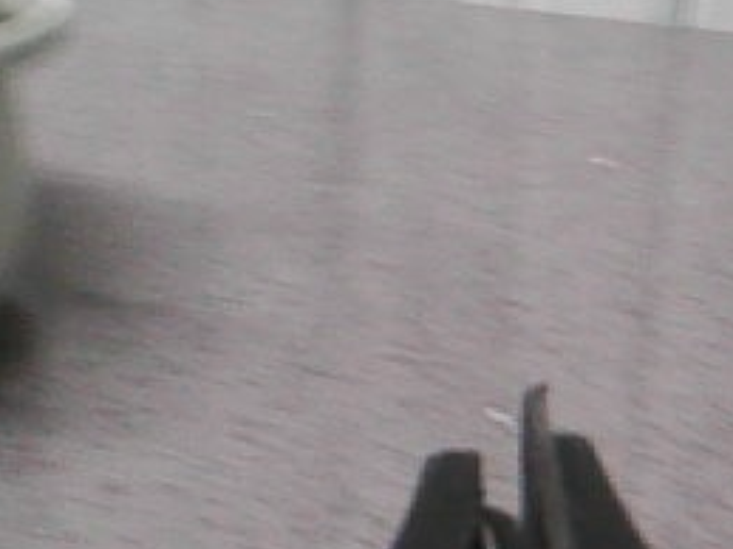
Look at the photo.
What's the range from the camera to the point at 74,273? 0.50 metres
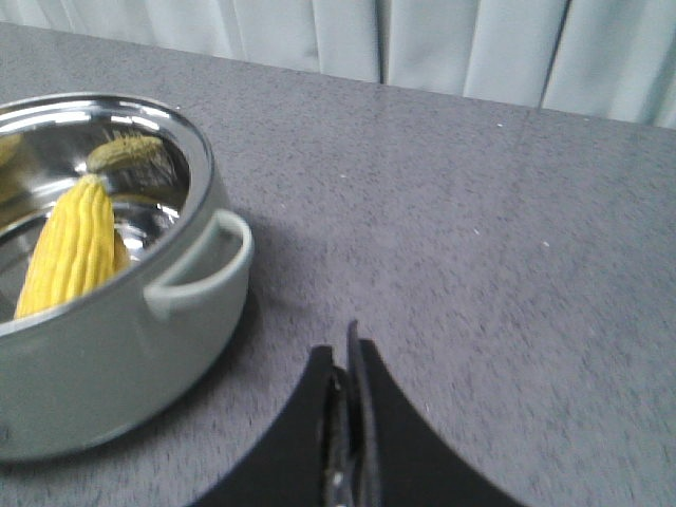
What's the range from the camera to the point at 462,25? 0.59 metres
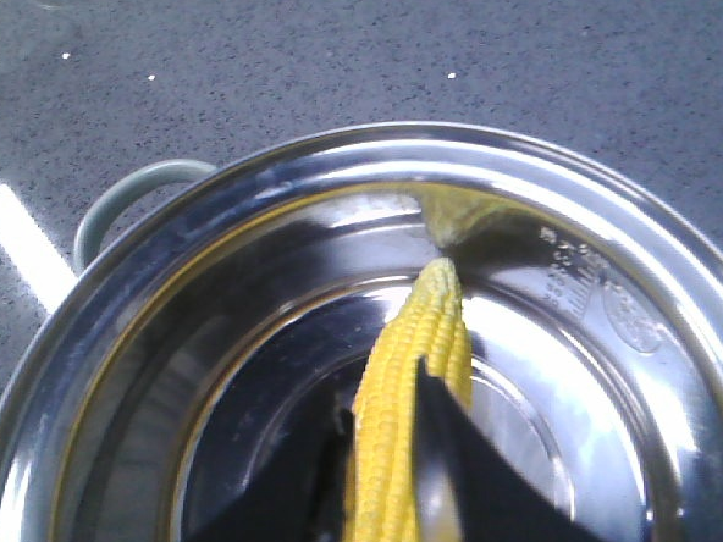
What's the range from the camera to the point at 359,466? 0.14 metres
